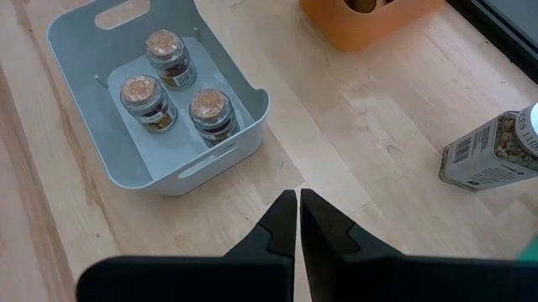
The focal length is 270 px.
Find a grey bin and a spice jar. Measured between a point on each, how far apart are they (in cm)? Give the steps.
Grey bin: pixel (163, 163), depth ≈ 28.4 cm
Spice jar: pixel (146, 101), depth ≈ 24.7 cm
Difference in the image plane ≈ 5.8 cm
Depth difference = 28.4 − 24.7 = 3.7 cm
Straight-line distance = √(difference in the image plane² + depth difference²) = √(5.8² + 3.7²) = 6.9 cm
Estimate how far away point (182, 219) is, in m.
0.267
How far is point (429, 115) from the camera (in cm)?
30.5
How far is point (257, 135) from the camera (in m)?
0.240
